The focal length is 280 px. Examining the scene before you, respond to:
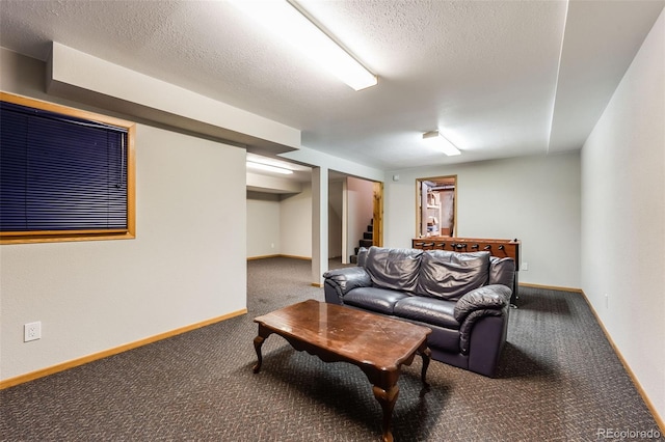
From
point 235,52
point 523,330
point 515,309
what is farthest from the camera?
point 515,309

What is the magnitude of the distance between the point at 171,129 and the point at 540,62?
3339 millimetres

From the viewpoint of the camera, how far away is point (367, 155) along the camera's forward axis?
523 centimetres

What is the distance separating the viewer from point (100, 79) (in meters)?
2.14

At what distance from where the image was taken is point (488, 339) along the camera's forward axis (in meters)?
2.11

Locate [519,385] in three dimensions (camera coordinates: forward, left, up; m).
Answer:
(2.01, -1.34, -1.18)

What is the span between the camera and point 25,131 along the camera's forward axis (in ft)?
6.85

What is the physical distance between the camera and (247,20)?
1705mm

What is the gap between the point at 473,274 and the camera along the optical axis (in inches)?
110

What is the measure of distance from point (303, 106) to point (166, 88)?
4.16 ft

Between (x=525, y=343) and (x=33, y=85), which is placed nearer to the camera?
(x=33, y=85)

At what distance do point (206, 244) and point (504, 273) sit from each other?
3.16 meters

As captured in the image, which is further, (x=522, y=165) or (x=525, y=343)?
(x=522, y=165)

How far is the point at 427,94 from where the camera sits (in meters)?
2.71

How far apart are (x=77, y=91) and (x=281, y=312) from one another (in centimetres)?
233

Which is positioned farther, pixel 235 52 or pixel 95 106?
pixel 95 106

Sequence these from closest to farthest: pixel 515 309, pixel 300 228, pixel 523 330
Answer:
pixel 523 330 < pixel 515 309 < pixel 300 228

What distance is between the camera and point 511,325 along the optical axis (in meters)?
3.20

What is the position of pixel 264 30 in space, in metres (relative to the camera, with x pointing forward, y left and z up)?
(1.80, 0.44, 1.22)

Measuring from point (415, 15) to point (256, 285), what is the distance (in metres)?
4.57

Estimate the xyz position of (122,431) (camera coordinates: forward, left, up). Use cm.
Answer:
(159, 120, -120)

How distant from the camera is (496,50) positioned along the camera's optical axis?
199 centimetres

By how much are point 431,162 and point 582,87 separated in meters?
3.48
